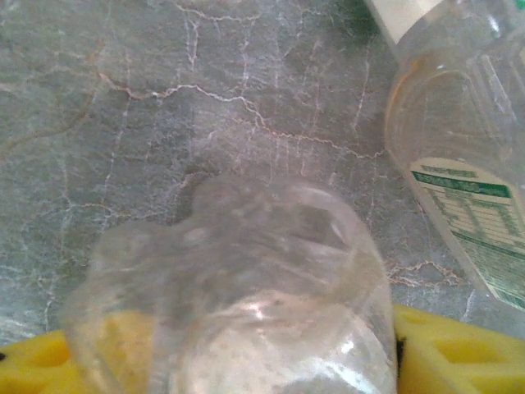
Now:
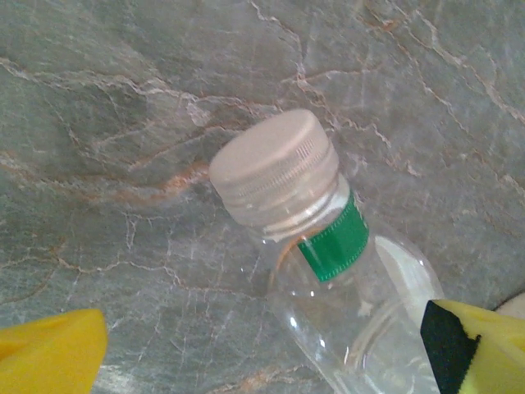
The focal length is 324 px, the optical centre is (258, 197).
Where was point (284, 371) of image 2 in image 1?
[405, 269]
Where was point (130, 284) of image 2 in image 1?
[199, 121]
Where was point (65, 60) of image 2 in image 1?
out of view
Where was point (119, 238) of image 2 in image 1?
[177, 46]
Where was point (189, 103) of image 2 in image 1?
out of view
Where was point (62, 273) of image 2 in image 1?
[107, 97]
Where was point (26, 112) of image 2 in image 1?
out of view
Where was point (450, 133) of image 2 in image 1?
out of view
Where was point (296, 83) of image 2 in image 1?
out of view
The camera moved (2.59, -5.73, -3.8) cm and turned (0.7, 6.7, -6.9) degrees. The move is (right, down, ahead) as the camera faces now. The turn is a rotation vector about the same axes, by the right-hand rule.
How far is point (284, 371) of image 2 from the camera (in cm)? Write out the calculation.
Match in image 1: (405, 269)
Lens distortion: small
Without the rotation = (405, 269) rotated by (-0.7, -6.7, 6.9) degrees = (353, 284)
Disparity in y = 284 - 371 = -87 px
Pixels from centre = 284 - 197 = 87 px
Depth = (focal length · move down - pixels from centre · move ahead) / disparity = (324 · (-5.73) - 87 · (-3.8)) / (-87) = (-1856.52 - (-330.6)) / (-87) = -1525.92 / (-87) = 17.5 cm
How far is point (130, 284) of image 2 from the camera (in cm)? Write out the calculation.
Match in image 1: (199, 121)
Lens distortion: small
Without the rotation = (199, 121) rotated by (-0.7, -6.7, 6.9) degrees = (169, 114)
Disparity in y = 114 - 284 = -170 px
Pixels from centre = 114 - 197 = -83 px
Depth = (focal length · move down - pixels from centre · move ahead) / disparity = (324 · (-5.73) - (-83) · (-3.8)) / (-170) = (-1856.52 - 315.4) / (-170) = -2171.92 / (-170) = 12.8 cm
